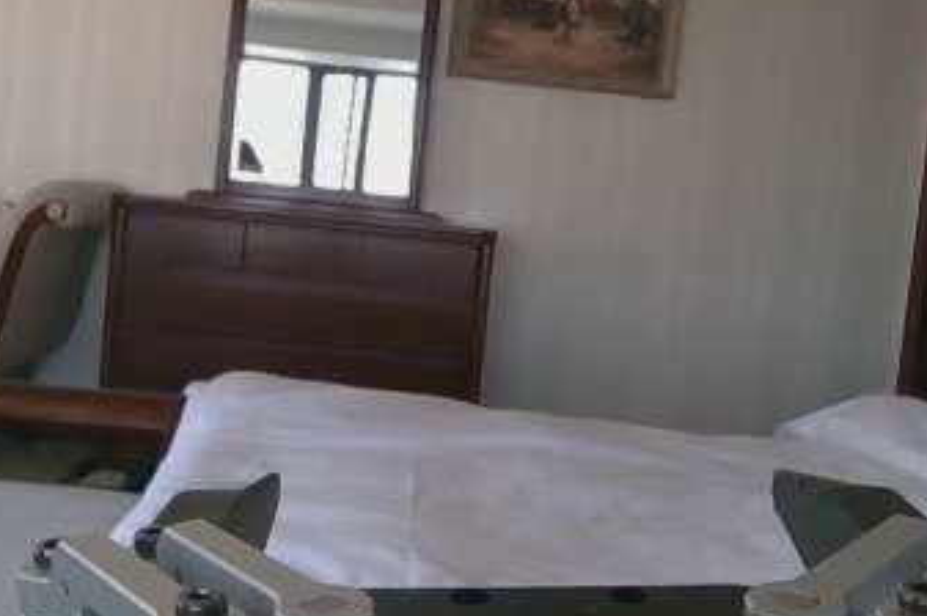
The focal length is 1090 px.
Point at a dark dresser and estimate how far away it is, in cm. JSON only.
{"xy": [265, 287], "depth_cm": 329.4}
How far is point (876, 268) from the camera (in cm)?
392.2
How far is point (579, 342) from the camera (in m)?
3.860
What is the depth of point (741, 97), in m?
3.862
